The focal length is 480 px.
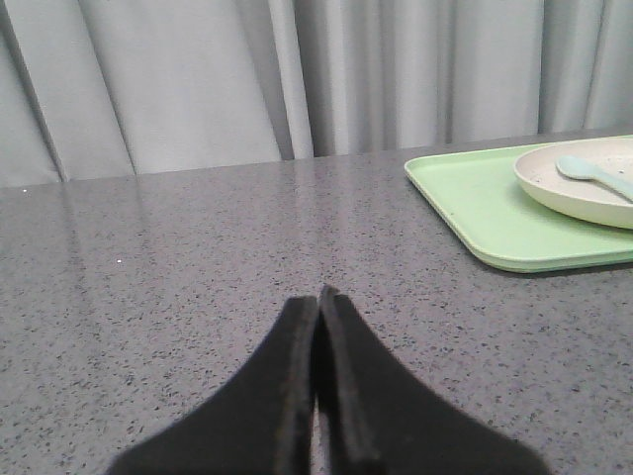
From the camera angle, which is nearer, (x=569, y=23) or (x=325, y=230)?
(x=325, y=230)

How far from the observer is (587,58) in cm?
61.9

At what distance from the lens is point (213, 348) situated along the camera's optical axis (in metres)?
0.269

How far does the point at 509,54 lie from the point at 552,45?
60 mm

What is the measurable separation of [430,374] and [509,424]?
0.042 m

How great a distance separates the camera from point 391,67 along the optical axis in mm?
626

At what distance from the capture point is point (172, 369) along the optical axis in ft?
0.839

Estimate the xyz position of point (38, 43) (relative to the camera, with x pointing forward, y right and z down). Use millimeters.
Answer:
(562, -321, -198)

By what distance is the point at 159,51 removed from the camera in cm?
58.3

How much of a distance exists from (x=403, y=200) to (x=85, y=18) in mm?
422

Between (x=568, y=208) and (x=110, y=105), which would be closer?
(x=568, y=208)

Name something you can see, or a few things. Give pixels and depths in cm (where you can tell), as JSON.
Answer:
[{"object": "spoon", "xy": [593, 176], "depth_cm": 43.7}, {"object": "plate", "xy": [584, 193]}]

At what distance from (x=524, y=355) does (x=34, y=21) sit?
0.599 meters

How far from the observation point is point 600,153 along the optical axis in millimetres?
484

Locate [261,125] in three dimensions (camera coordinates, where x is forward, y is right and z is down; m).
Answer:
(0.624, -0.072, -0.116)

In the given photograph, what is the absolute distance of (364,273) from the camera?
13.14 inches

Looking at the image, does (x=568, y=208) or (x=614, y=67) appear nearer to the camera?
(x=568, y=208)

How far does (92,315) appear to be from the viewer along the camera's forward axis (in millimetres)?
316
